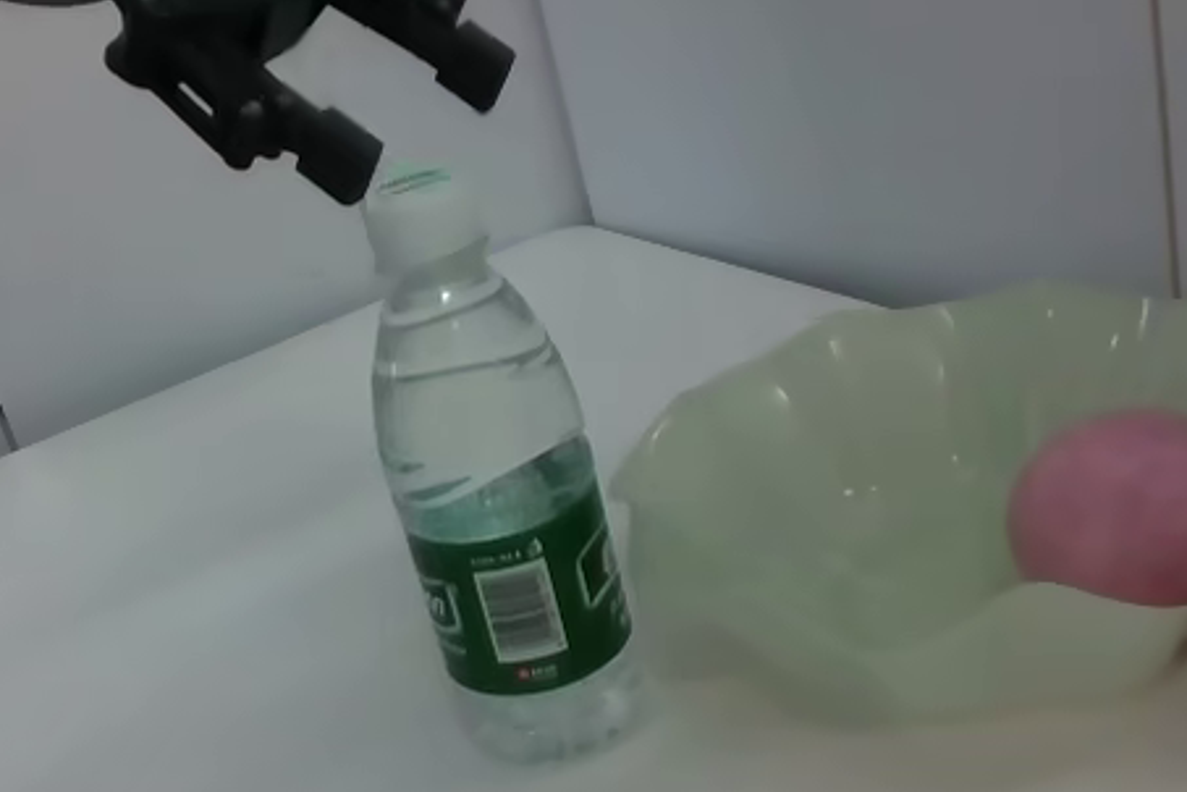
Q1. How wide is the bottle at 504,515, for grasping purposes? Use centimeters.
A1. Around 5.9 cm across.

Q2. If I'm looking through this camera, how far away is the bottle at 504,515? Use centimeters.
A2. Depth: 44.2 cm.

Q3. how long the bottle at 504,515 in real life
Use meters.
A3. Around 0.180 m, longest side.

